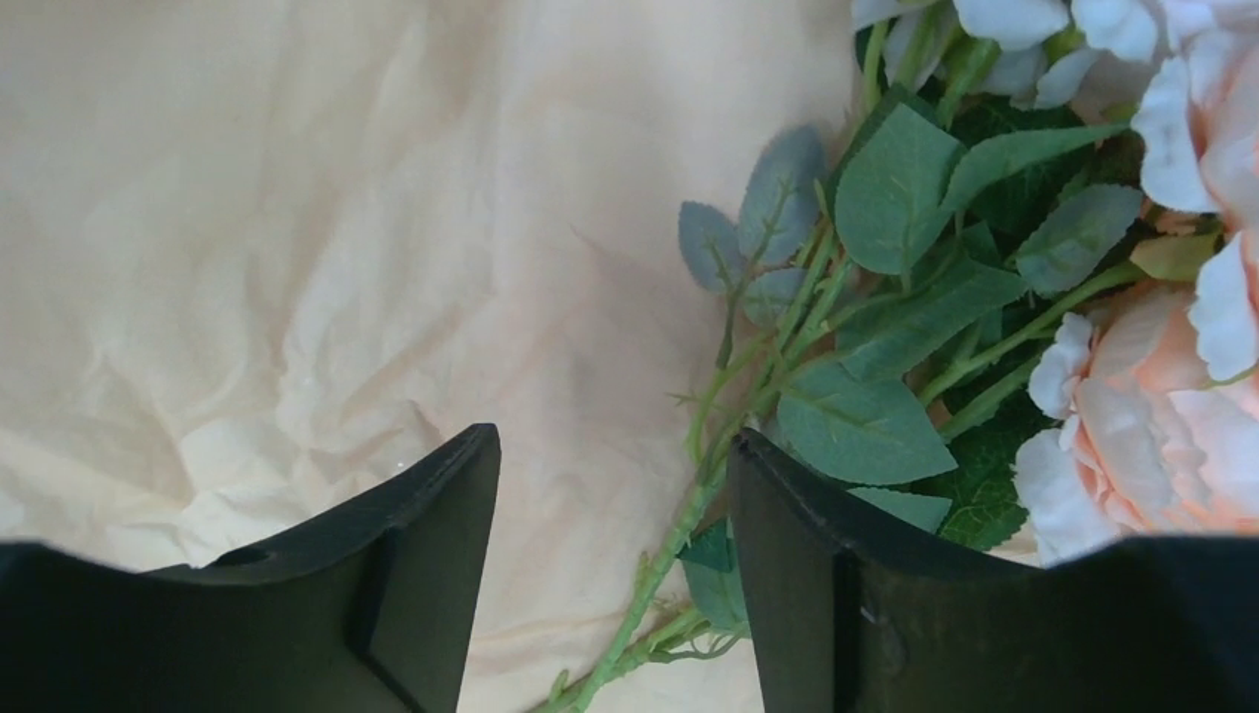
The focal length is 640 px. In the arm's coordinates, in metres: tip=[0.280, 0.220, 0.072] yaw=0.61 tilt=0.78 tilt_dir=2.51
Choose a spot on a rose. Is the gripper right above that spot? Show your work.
Rose: at (1142, 468)
Spot straight below the gripper: (667, 395)
Gap right in the image ~ 0.107 m
Gap up in the image ~ 0.002 m
Image right, in the arm's axes = (cos(yaw), sin(yaw)) = (cos(0.61), sin(0.61)) = (0.820, 0.573)
Image up, in the arm's axes = (-sin(yaw), cos(yaw)) = (-0.573, 0.820)
Move = gap right * image right + gap up * image up = 0.107 * (0.820, 0.573) + 0.002 * (-0.573, 0.820) = (0.087, 0.063) m
New position = tip + move = (0.280, 0.220) + (0.087, 0.063) = (0.367, 0.283) m
Length of the move = sqrt(0.087**2 + 0.063**2) = 0.107 m
Lined up (within 0.02 m)? 0.107 >= 0.02, so no
